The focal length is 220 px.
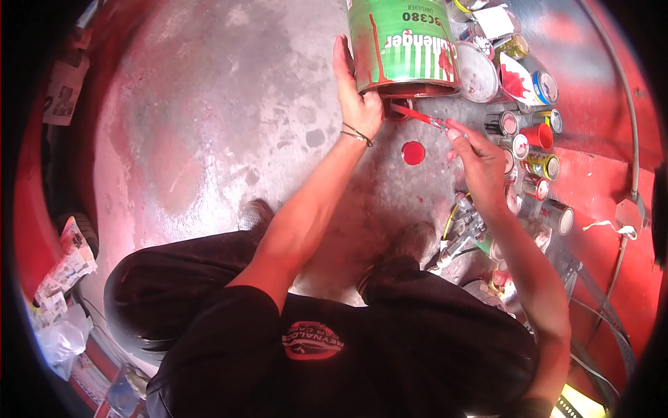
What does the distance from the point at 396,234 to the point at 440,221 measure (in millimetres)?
130

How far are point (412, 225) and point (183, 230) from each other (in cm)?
72.4

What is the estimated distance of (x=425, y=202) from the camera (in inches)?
21.15

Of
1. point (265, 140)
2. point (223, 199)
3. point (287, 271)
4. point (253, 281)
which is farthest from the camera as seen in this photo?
point (223, 199)

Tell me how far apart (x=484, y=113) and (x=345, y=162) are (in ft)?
1.525

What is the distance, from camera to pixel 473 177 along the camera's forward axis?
264mm

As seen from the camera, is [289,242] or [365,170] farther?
[365,170]

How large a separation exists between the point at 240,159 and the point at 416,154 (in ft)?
1.479

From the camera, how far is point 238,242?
41.8 centimetres

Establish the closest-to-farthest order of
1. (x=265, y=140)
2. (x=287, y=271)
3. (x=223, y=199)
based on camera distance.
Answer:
(x=287, y=271) → (x=265, y=140) → (x=223, y=199)

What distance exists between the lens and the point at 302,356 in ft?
0.669

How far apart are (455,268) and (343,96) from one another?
0.598 m

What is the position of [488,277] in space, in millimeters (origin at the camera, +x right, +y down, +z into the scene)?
(522, 220, 637)

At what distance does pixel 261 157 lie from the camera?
50.0 centimetres

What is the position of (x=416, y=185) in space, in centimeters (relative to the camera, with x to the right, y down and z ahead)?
(18.0, -8.0, 52.4)

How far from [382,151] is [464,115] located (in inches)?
10.16

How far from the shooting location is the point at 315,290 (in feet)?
2.065

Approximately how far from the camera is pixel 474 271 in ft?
2.059

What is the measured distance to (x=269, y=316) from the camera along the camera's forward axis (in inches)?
8.83

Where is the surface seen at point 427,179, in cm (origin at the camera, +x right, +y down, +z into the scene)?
(20.9, -9.5, 51.8)

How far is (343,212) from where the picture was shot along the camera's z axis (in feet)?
1.812

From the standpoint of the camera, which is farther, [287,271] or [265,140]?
[265,140]
